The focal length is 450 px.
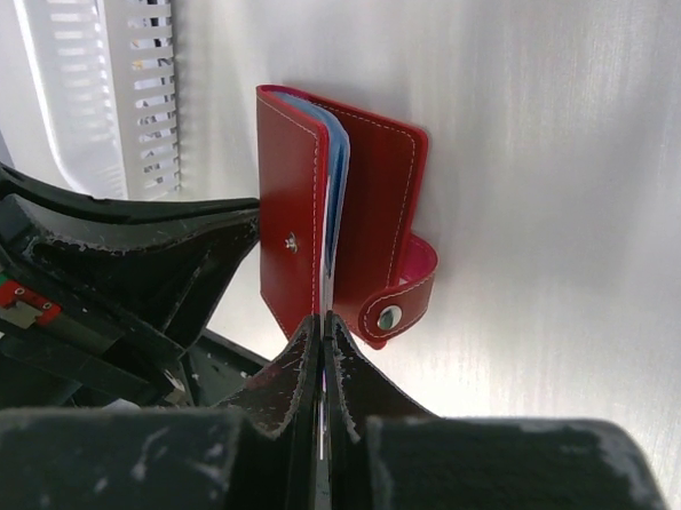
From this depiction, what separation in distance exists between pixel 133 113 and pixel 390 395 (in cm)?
21.0

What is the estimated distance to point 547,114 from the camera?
0.13 m

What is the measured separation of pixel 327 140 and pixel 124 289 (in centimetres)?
9.7

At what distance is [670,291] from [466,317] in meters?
0.07

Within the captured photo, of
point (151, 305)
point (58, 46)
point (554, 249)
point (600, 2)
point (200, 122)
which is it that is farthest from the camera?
point (58, 46)

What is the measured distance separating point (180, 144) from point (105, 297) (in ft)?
0.46

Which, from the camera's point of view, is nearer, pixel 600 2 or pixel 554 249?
pixel 600 2

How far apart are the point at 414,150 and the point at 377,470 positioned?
131 millimetres

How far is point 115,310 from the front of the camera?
15.9cm

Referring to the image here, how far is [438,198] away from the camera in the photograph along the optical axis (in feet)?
0.54

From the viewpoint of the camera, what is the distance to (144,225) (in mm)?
175

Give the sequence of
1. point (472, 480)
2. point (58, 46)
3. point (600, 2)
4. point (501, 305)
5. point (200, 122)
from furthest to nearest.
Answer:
point (58, 46), point (200, 122), point (501, 305), point (600, 2), point (472, 480)

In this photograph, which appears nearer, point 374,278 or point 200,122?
point 374,278

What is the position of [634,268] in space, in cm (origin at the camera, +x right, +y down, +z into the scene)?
(8.5, 0.4, 12.9)

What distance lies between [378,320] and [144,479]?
138mm

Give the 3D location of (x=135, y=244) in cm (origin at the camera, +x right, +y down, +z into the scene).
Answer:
(-7.5, -0.4, 16.2)

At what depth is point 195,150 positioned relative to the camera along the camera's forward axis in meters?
0.26

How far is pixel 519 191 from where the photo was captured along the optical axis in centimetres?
14.3

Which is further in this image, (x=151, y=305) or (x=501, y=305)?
(x=151, y=305)

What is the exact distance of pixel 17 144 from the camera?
0.50 meters

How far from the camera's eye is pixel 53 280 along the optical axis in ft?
0.44

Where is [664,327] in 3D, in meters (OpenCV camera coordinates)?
(0.094, 0.021, 0.129)

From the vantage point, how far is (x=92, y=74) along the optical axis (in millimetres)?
293
